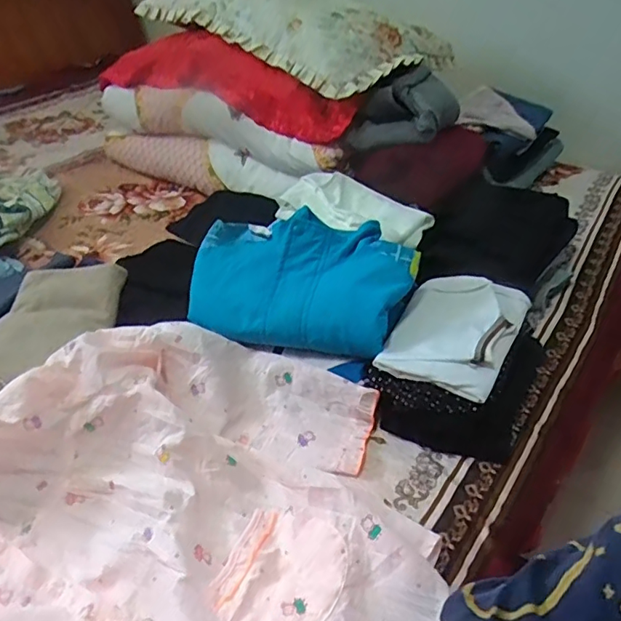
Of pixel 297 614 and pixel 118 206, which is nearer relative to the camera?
pixel 297 614

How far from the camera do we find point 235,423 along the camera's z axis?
68.1cm

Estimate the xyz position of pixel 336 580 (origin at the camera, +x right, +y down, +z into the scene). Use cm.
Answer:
(2.5, 26.3, 51.3)

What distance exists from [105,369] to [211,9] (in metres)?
0.859

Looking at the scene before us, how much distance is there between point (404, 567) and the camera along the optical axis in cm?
50.8

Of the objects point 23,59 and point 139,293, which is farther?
point 23,59

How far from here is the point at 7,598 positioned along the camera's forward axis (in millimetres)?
517

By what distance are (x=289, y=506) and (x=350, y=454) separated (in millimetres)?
95

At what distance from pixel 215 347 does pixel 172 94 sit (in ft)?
2.335

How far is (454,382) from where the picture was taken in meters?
0.596

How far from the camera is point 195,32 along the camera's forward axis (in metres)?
1.147

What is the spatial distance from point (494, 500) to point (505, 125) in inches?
32.52

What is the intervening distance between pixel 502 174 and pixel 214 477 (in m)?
0.950

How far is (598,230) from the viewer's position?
101.7 cm

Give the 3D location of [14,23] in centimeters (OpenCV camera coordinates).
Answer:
(-105.2, -101.9, 186.9)

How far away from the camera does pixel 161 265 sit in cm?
98.0

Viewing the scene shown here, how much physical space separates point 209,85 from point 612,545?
3.533 ft

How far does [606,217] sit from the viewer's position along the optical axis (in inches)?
41.97

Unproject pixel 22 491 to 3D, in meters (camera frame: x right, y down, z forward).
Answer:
(-0.326, 0.205, 0.596)

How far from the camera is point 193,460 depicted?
605 mm

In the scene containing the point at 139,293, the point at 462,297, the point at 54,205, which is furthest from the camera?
the point at 54,205

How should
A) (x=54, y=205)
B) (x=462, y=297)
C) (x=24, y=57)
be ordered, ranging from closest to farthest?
(x=462, y=297) → (x=54, y=205) → (x=24, y=57)

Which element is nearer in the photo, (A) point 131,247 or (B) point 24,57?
(A) point 131,247
